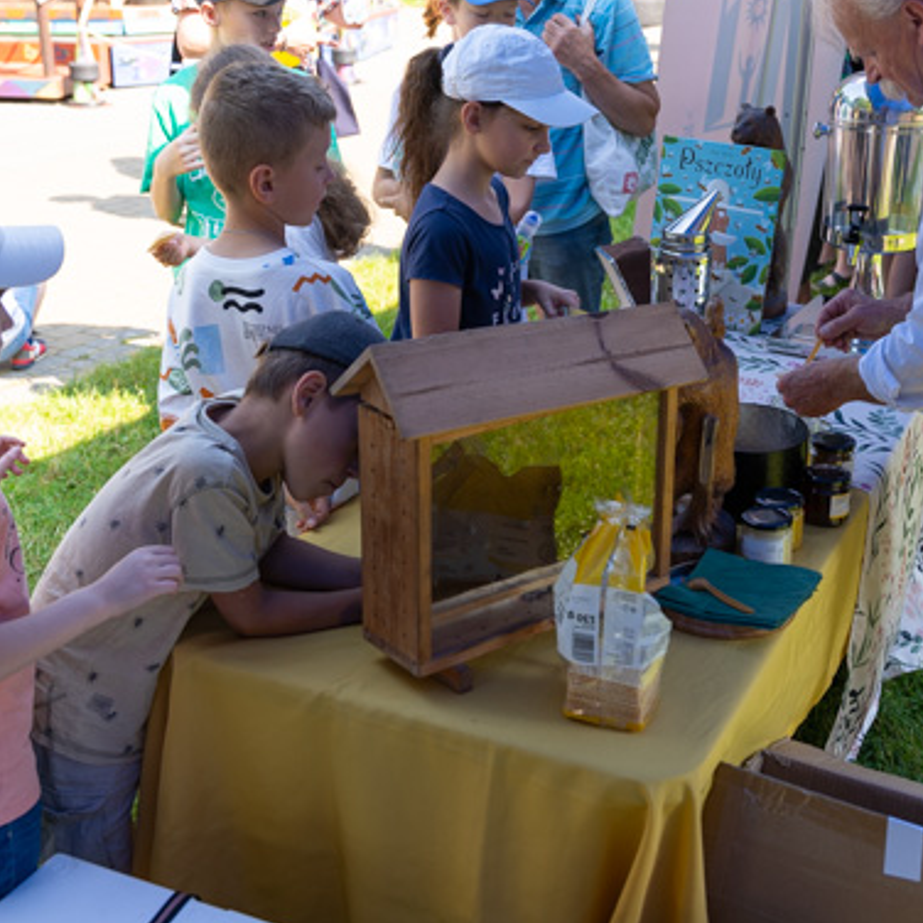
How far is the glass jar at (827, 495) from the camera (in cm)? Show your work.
Endpoints: (827, 463), (827, 527)
True size ≈ 11.6 cm
Size in the image = 527 - 463 = 64 px
Focal length ≈ 1300 px
Distance from the camera = focal length × true size / size in the image = 1300 × 11.6 / 64 = 235.6 cm
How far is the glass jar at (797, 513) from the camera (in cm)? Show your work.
Endpoints: (762, 488), (800, 551)
True size ≈ 12.5 cm
Size in the image = √((800 - 762)² + (551 - 488)²) = 74 px
Distance from the camera = focal length × true size / size in the image = 1300 × 12.5 / 74 = 219.6 cm
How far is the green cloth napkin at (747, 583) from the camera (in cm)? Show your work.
Endpoints: (655, 596), (820, 574)
True size ≈ 25.8 cm
Size in the image = √((820 - 655)² + (596 - 574)²) = 166 px
Distance from the camera = focal length × true size / size in the image = 1300 × 25.8 / 166 = 202.0 cm
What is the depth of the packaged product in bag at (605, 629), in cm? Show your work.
Endpoints: (615, 500), (615, 730)
True size ≈ 29.6 cm
Size in the image = 730 - 500 = 230 px
Distance from the camera = focal length × true size / size in the image = 1300 × 29.6 / 230 = 167.3 cm
